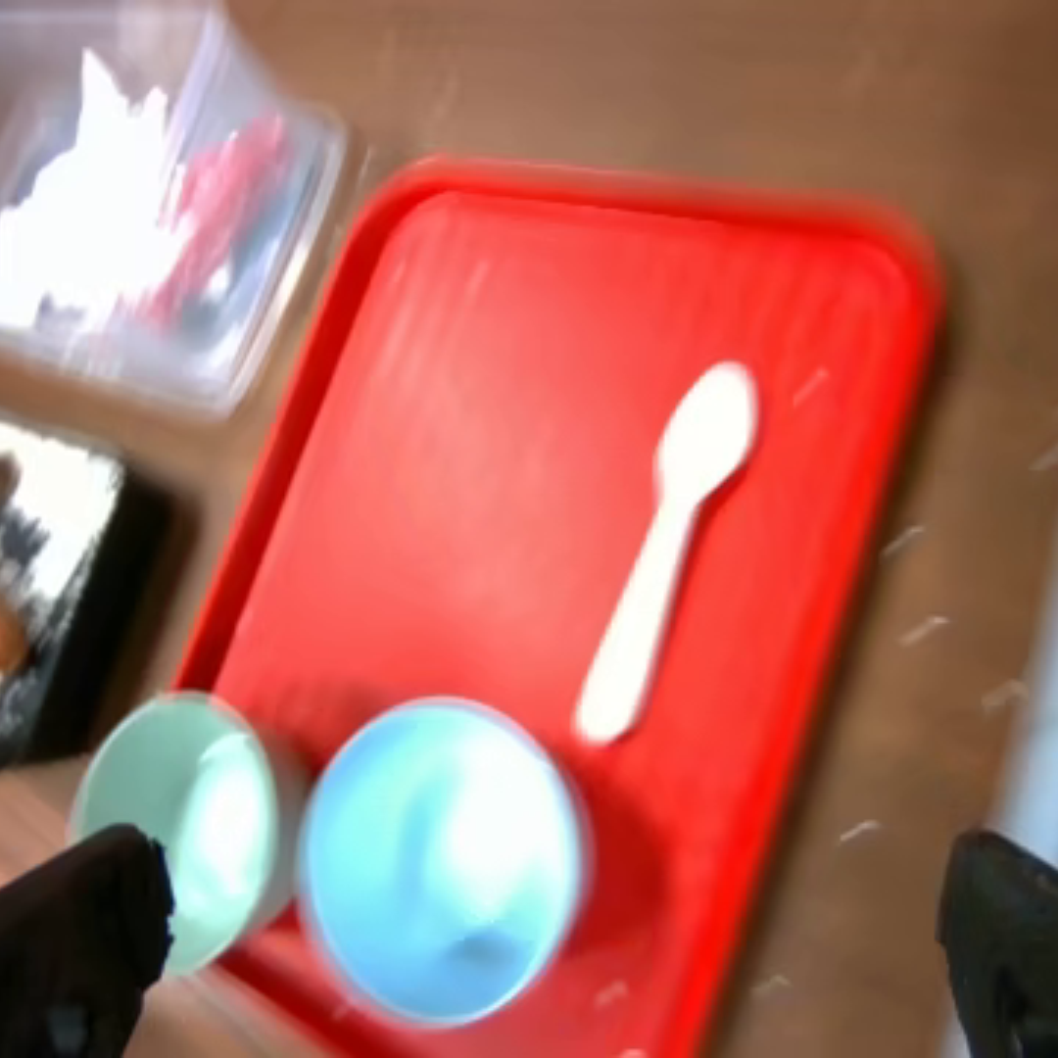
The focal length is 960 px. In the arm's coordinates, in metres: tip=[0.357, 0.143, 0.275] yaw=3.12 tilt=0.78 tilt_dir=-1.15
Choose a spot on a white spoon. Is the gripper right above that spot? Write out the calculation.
White spoon: pixel (706, 442)
Going straight down, the gripper lands at: (856, 805)
Offset right in the picture ≈ -0.048 m
Offset up in the picture ≈ 0.145 m
Picture right, in the arm's axes = (cos(yaw), sin(yaw)) = (cos(3.12), sin(3.12)) = (-1.000, 0.022)
Picture up, in the arm's axes = (-sin(yaw), cos(yaw)) = (-0.022, -1.000)
Move = offset right × picture right + offset up × picture up = -0.048 × (-1.000, 0.022) + 0.145 × (-0.022, -1.000) = (0.045, -0.146) m
Target = tip + move = (0.357, 0.143) + (0.045, -0.146) = (0.402, -0.003) m
Length of the move = √(0.045² + (-0.146)²) = 0.153 m
Lined up (within 0.02 m)? 0.153 ≥ 0.02, so no
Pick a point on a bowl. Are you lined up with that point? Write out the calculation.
Bowl: pixel (445, 853)
Going straight down, the gripper lands at: (856, 805)
Offset right in the picture ≈ -0.170 m
Offset up in the picture ≈ -0.022 m
Picture right, in the arm's axes = (cos(yaw), sin(yaw)) = (cos(3.12), sin(3.12)) = (-1.000, 0.022)
Picture up, in the arm's axes = (-sin(yaw), cos(yaw)) = (-0.022, -1.000)
Move = offset right × picture right + offset up × picture up = -0.170 × (-1.000, 0.022) + (-0.022) × (-0.022, -1.000) = (0.170, 0.018) m
Target = tip + move = (0.357, 0.143) + (0.170, 0.018) = (0.527, 0.161) m
Length of the move = √(0.170² + 0.018²) = 0.171 m
Lined up (within 0.02 m)? 0.171 ≥ 0.02, so no
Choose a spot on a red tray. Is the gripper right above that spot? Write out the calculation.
Red tray: pixel (542, 295)
Going straight down, the gripper lands at: (856, 805)
Offset right in the picture ≈ -0.128 m
Offset up in the picture ≈ 0.234 m
Picture right, in the arm's axes = (cos(yaw), sin(yaw)) = (cos(3.12), sin(3.12)) = (-1.000, 0.022)
Picture up, in the arm's axes = (-sin(yaw), cos(yaw)) = (-0.022, -1.000)
Move = offset right × picture right + offset up × picture up = -0.128 × (-1.000, 0.022) + 0.234 × (-0.022, -1.000) = (0.123, -0.237) m
Target = tip + move = (0.357, 0.143) + (0.123, -0.237) = (0.480, -0.094) m
Length of the move = √(0.123² + (-0.237)²) = 0.267 m
Lined up (within 0.02 m)? 0.267 ≥ 0.02, so no
